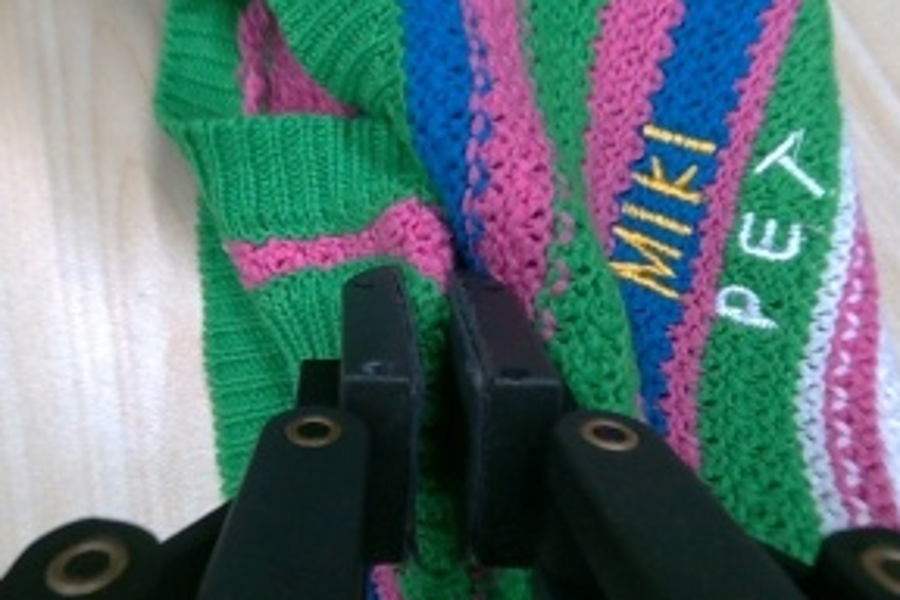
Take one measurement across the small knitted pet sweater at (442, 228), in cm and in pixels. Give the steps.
Real size ≈ 11.9 cm
Edges: (201, 228), (864, 228)
Size in pixels = 864 − 201 = 663 px
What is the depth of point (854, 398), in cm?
9.1
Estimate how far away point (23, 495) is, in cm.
13.7
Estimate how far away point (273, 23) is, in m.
0.133
